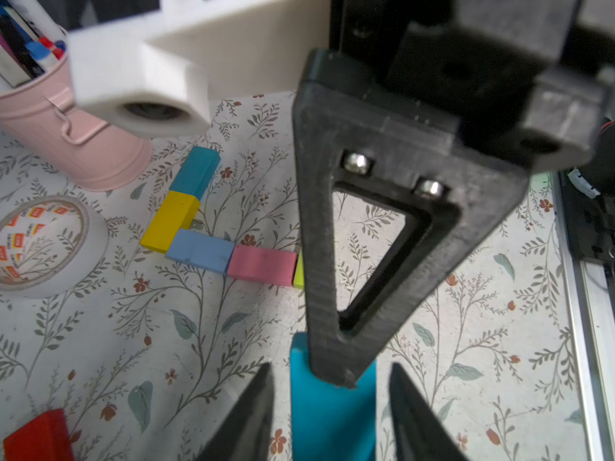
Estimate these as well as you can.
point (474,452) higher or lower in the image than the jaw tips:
lower
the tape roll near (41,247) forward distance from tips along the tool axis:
16.6 cm
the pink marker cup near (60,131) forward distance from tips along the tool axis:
17.2 cm
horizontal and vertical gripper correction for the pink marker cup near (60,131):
left by 23.2 cm / up by 5.9 cm
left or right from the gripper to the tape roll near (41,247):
left
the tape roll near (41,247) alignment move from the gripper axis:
left by 29.5 cm / down by 4.6 cm
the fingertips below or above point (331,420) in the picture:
above
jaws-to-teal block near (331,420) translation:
right by 0.1 cm / down by 0.8 cm / back by 1.0 cm
